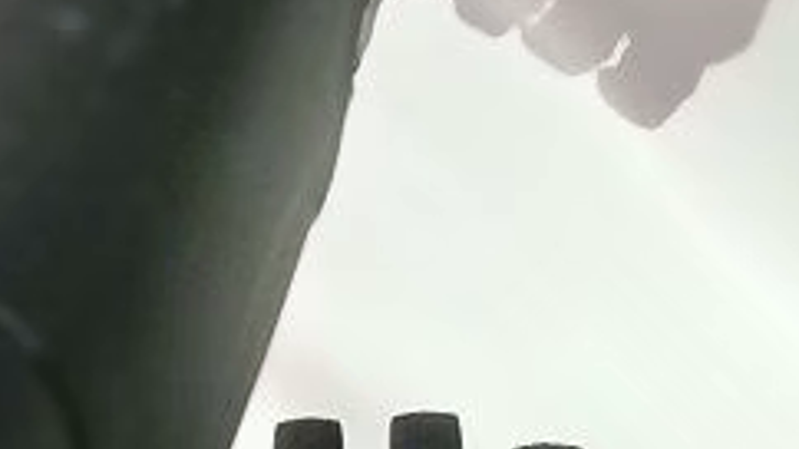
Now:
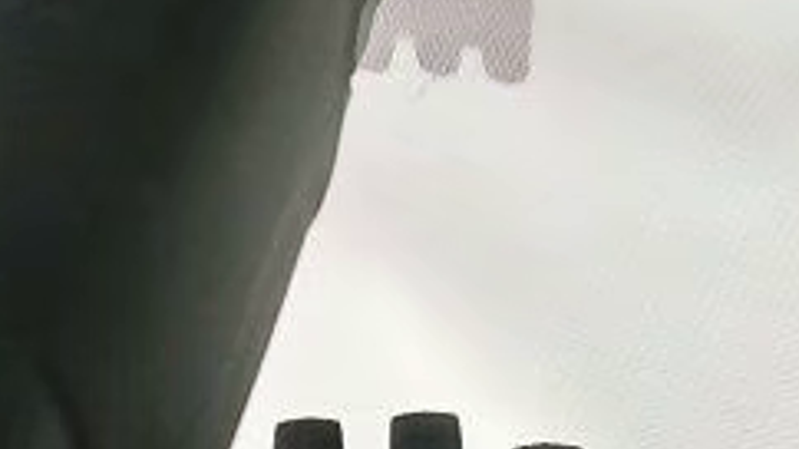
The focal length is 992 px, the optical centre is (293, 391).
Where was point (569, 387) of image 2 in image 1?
out of view
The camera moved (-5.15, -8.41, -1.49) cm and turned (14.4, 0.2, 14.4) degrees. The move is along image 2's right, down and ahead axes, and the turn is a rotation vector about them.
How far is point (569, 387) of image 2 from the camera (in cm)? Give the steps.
Same point in image 1: out of view, so can't triangulate
Depth by eye ≈ 35.6 cm
